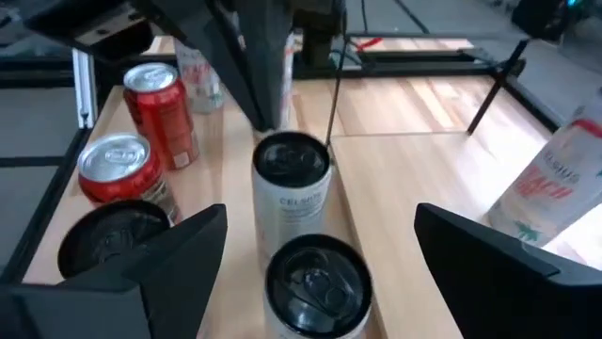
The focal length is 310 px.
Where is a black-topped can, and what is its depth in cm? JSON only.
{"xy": [318, 282], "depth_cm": 15.2}
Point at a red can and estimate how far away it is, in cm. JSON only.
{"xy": [155, 90], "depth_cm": 31.6}
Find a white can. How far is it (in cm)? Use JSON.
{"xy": [555, 192], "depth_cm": 24.7}
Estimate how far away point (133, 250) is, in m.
0.07
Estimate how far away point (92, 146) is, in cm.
25.0
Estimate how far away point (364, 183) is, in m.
0.35
